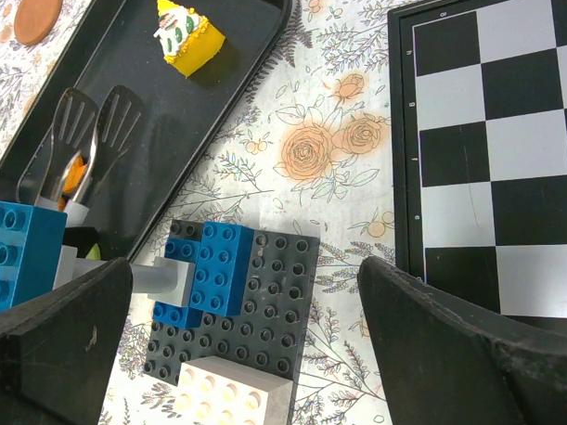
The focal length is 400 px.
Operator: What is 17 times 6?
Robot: 102
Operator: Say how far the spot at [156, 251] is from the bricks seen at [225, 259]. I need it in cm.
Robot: about 9.8 centimetres
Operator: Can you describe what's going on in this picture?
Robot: Two dark gripper fingers reach over a table covered with a floral cloth. Below them are toy building blocks on a dark grey studded plate, with a black-and-white checkered board to the right. A black tray at the upper left holds a toy cake slice and what look like slotted utensils.
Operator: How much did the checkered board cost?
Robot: The photo can't tell me that.
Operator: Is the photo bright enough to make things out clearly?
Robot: Yes, the scene is brightly and fairly evenly lit.
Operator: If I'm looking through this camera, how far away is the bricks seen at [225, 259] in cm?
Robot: about 27.5 centimetres
